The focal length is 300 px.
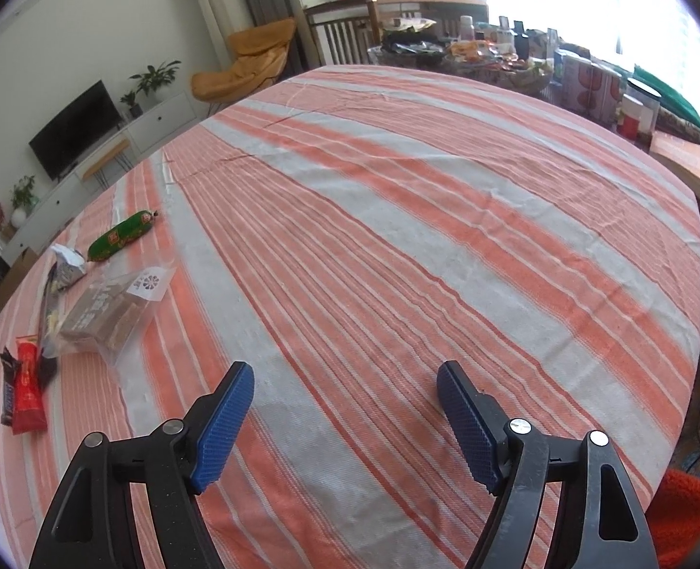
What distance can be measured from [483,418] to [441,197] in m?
0.153

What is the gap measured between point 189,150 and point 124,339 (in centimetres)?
33.2

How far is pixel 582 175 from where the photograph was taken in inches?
7.17

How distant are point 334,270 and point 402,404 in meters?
0.084

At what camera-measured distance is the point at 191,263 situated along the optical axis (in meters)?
0.202

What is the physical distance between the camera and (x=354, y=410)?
12.0 centimetres

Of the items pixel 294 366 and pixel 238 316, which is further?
pixel 238 316

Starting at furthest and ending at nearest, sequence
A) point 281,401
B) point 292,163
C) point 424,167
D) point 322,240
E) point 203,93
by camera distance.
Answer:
point 203,93 → point 292,163 → point 424,167 → point 322,240 → point 281,401

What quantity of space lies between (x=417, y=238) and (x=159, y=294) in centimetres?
17.2

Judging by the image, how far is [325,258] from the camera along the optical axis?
17.7cm

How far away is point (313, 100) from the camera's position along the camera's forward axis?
1.228ft

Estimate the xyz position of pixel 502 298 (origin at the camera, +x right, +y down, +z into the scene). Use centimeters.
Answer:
(7.7, 0.7, 13.7)

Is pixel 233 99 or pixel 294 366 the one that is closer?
pixel 294 366

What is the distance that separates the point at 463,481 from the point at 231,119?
0.530 metres

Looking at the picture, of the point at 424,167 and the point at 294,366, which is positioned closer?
the point at 294,366

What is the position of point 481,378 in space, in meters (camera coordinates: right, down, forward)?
(0.058, 0.041, 0.117)

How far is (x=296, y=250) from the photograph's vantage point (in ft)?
0.610

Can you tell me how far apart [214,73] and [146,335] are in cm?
227.4

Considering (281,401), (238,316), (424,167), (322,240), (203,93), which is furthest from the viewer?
(203,93)

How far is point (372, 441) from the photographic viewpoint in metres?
0.111

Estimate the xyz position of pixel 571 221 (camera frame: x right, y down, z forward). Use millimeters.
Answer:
(149, -42, 156)

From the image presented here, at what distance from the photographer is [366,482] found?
10.0cm

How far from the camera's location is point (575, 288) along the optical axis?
0.130 metres
